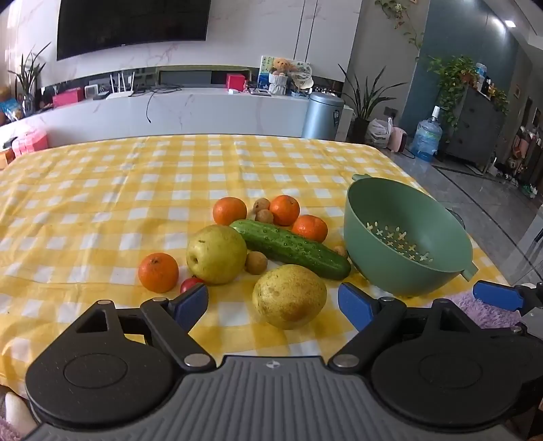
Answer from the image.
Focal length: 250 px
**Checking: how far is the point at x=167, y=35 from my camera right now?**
About 50.2 in.

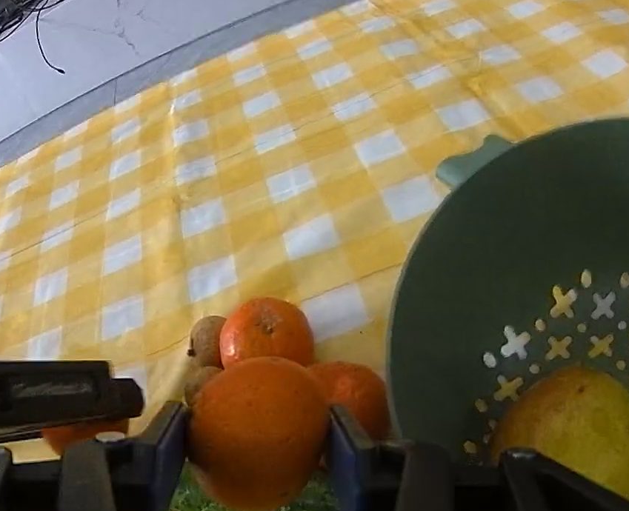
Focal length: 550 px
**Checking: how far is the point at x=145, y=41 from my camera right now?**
About 60.7 in.

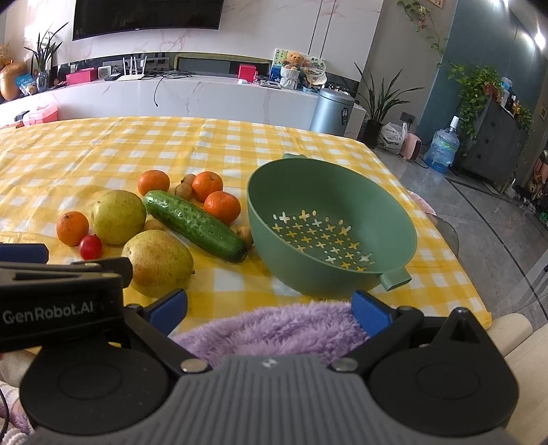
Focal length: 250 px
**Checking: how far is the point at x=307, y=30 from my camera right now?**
About 58.2 in.

